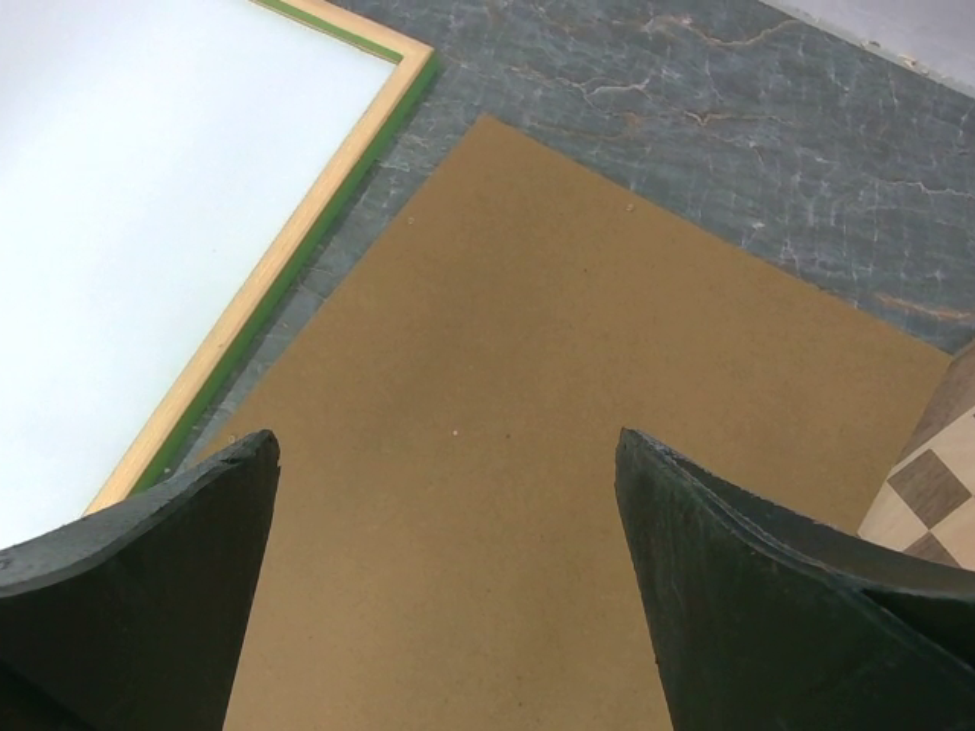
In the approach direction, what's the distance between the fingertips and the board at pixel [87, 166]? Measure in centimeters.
29.6 cm
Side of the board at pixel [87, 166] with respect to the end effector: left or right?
left
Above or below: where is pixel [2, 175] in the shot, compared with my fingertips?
above
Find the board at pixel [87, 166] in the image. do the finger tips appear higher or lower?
lower
